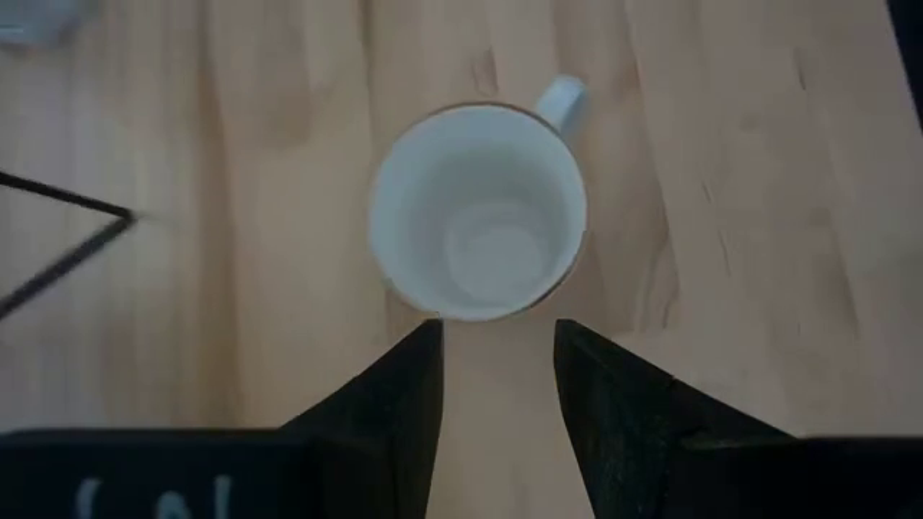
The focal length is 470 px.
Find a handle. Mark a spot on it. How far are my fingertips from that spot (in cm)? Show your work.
Where the fingertips would meet: pixel (508, 346), depth ≈ 11.0 cm
Handle: pixel (563, 101), depth ≈ 21.6 cm
Ahead = object depth − fingertip depth = 21.6 − 11.0 = 10.6 cm
Right of the fingertips ≈ 3.5 cm
Down from the fingertips ≈ -9.4 cm
Straight-line distance = √(ahead² + right² + down²) = √(10.6² + 3.5² + (-9.4)²) = 14.6 cm
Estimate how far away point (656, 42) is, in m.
0.313
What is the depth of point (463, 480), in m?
0.296
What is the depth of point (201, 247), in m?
0.347
